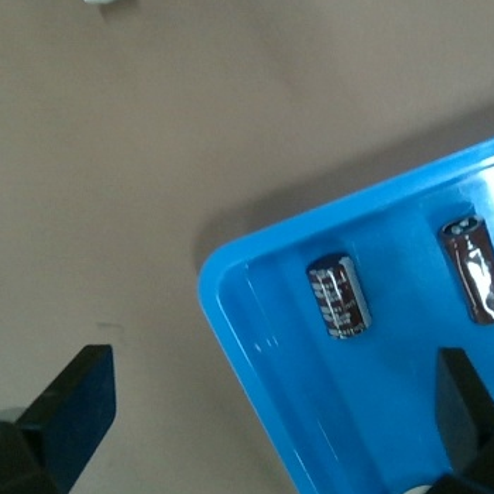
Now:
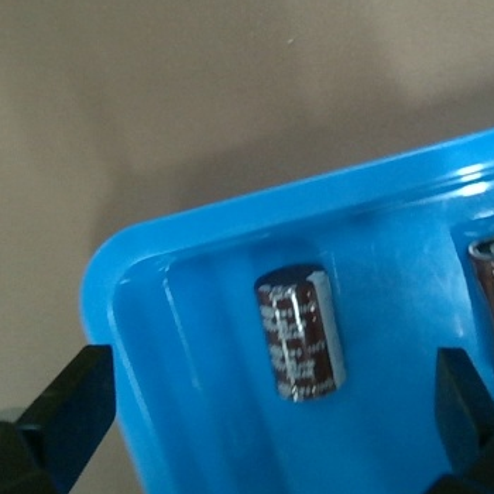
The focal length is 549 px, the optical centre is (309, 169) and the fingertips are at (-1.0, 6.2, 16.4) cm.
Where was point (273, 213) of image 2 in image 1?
[312, 227]
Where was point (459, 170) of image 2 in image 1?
[426, 184]
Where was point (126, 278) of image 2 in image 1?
[224, 278]
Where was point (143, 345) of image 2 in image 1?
[241, 319]
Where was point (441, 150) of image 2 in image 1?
[411, 176]
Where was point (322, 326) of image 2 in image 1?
[352, 291]
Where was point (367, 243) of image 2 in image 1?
[375, 234]
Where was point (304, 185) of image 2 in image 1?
[329, 208]
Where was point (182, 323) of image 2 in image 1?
[261, 301]
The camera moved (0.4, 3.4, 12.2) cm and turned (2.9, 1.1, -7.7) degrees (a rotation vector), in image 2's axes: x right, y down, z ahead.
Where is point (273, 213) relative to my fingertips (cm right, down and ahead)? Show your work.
Same point in image 1: (312, 227)
Lens distortion: small
With the camera's turn undone = (312, 227) rotated by (-2.9, -1.1, 7.7) degrees = (292, 254)
Disparity in y = 254 - 213 = 41 px
Pixels from centre = 254 - 169 = 85 px
Depth = (focal length * move down - pixels from centre * move ahead) / disparity = (549 * 3.4 - 85 * 12.2) / 41 = (1866.6 - 1037) / 41 = 829.6 / 41 = 20.2 cm
Right of the camera = (x - centre x) * depth / focal length = (273 - 309) * 20.2 / 549 = -1.3 cm
Down from the camera = (y - centre y) * depth / focal length = (213 - 169) * 20.2 / 549 = 1.6 cm
From the fingertips = (right, down, depth) - fingertips = (-1.3, 1.6, 20.2) - (-1.0, 6.2, 16.4) = (-0.3, -4.6, 3.8) cm
If I closed now, would that point be between the fingertips? no
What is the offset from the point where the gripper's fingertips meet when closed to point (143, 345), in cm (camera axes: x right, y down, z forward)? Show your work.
Same point in image 1: (241, 319)
Lens distortion: small
With the camera's turn undone = (241, 319) rotated by (-2.9, -1.1, 7.7) degrees = (207, 338)
Disparity in x = 207 - 143 = 64 px
Pixels from centre = 207 - 309 = -102 px
Depth = (focal length * move right - pixels from centre * move ahead) / disparity = (549 * 0.4 - (-102) * 12.2) / 64 = (219.6 - (-1244.4)) / 64 = 1464 / 64 = 22.9 cm
Right of the camera = (x - centre x) * depth / focal length = (143 - 309) * 22.9 / 549 = -6.9 cm
Down from the camera = (y - centre y) * depth / focal length = (345 - 169) * 22.9 / 549 = 7.3 cm
From the fingertips = (right, down, depth) - fingertips = (-6.9, 7.3, 22.9) - (-1.0, 6.2, 16.4) = (-5.9, 1.1, 6.5) cm
If I closed now, would that point be between the fingertips? no
